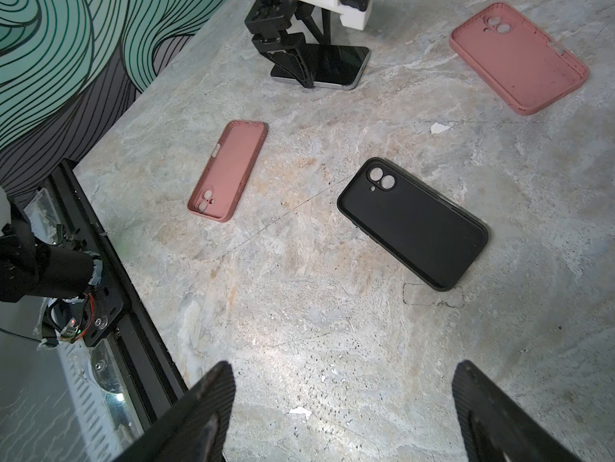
**Question:** Determine whether the empty black phone case is wider than 0.04 m.
A) Yes
B) No
**Answer:** A

**Question:** Work out how long the empty black phone case is.
A) 0.15 m
B) 0.30 m
**Answer:** A

**Question:** How do the empty black phone case and the black rail compare, which is closer to the camera?
A) the black rail
B) the empty black phone case
**Answer:** B

